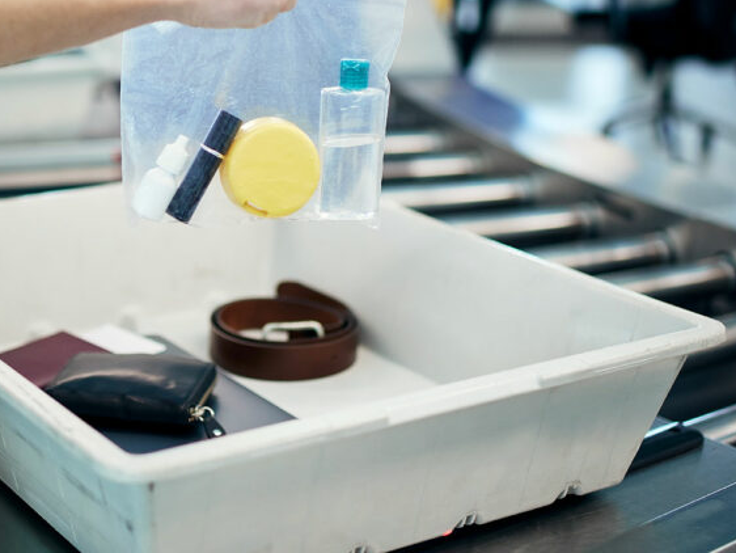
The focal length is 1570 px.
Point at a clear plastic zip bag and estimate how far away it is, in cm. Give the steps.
Pixel: (266, 105)
Endpoints: (125, 186), (402, 24)
Span in pixels = √((402 - 125)² + (186 - 24)²) = 321 px
True span ≈ 24.1 cm
Depth = focal length · true span / span in pixels = 1570 · 24.1 / 321 = 117.9 cm
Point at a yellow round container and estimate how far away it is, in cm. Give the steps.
Pixel: (270, 168)
Endpoints: (259, 216), (282, 119)
Span in pixels = √((282 - 259)² + (216 - 119)²) = 100 px
True span ≈ 7.0 cm
Depth = focal length · true span / span in pixels = 1570 · 7.0 / 100 = 109.9 cm
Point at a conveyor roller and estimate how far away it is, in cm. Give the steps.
Pixel: (536, 223)
Endpoints: (445, 222), (604, 220)
Span in pixels = √((604 - 445)² + (222 - 220)²) = 159 px
True span ≈ 20.1 cm
Depth = focal length · true span / span in pixels = 1570 · 20.1 / 159 = 198.5 cm
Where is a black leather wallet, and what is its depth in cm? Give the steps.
Pixel: (138, 389)
Endpoints: (46, 384), (208, 396)
Span in pixels = √((208 - 46)² + (396 - 384)²) = 162 px
True span ≈ 12.0 cm
Depth = focal length · true span / span in pixels = 1570 · 12.0 / 162 = 116.3 cm
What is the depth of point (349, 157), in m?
1.21
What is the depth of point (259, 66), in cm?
118.4
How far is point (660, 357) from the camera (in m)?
1.09
